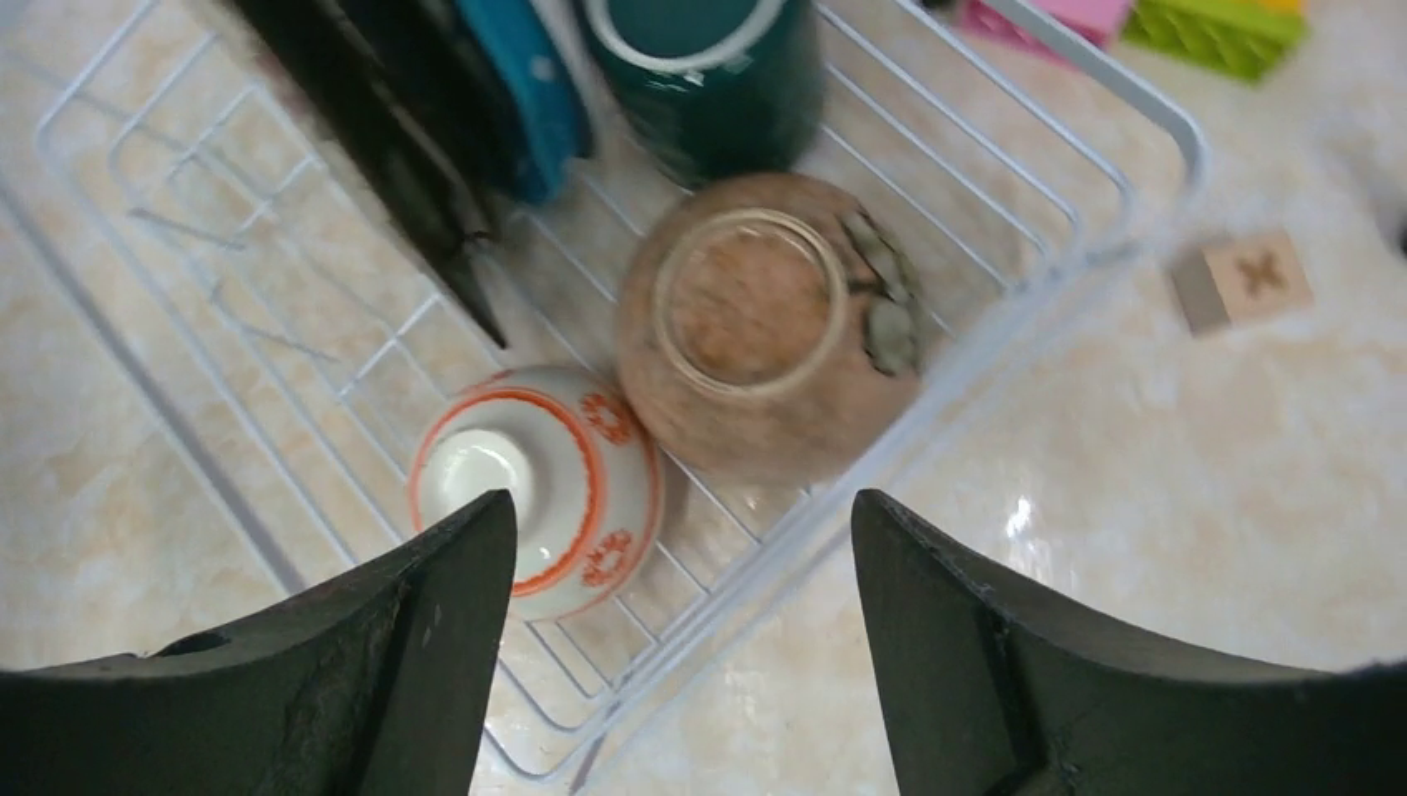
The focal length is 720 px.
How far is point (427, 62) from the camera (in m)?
0.21
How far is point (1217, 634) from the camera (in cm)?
28.5
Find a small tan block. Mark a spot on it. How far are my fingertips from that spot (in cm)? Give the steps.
Where the fingertips would meet: at (684, 502), depth ≈ 14.9 cm
Small tan block: at (1241, 279), depth ≈ 27.1 cm
Ahead = object depth - fingertip depth = 27.1 - 14.9 = 12.2 cm
Right of the fingertips ≈ 20.9 cm
Down from the fingertips ≈ -6.8 cm
Straight-line distance = √(ahead² + right² + down²) = √(12.2² + 20.9² + (-6.8)²) = 25.1 cm
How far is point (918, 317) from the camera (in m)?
0.26
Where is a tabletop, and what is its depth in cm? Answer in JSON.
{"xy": [1329, 465], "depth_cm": 28.4}
